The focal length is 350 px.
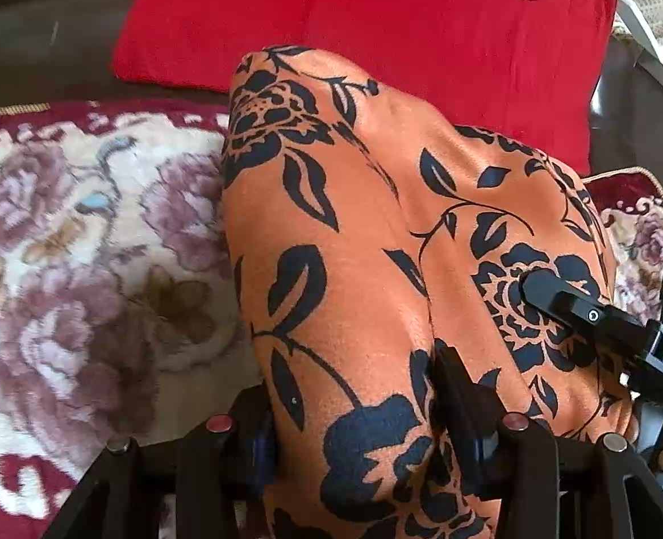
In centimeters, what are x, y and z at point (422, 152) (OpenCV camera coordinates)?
(4.6, -6.0, 16.9)

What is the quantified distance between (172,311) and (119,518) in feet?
0.577

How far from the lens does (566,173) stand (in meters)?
0.168

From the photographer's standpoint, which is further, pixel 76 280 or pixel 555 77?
pixel 555 77

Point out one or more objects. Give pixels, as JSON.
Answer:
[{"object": "plush floral blanket", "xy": [52, 262]}]

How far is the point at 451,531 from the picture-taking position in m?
0.082

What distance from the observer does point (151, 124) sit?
11.66 inches

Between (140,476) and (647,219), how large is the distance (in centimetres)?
86.3

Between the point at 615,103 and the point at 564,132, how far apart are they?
31.3 cm

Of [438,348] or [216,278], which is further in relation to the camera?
[216,278]

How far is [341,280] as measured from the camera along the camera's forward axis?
0.317 feet

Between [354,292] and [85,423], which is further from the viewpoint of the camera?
[85,423]

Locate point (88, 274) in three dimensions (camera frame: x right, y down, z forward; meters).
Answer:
(-0.170, 0.004, 0.201)

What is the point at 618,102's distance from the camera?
61.2cm

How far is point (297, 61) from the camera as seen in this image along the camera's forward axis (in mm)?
155

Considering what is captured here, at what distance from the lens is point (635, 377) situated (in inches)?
4.54

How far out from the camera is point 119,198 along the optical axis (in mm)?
239
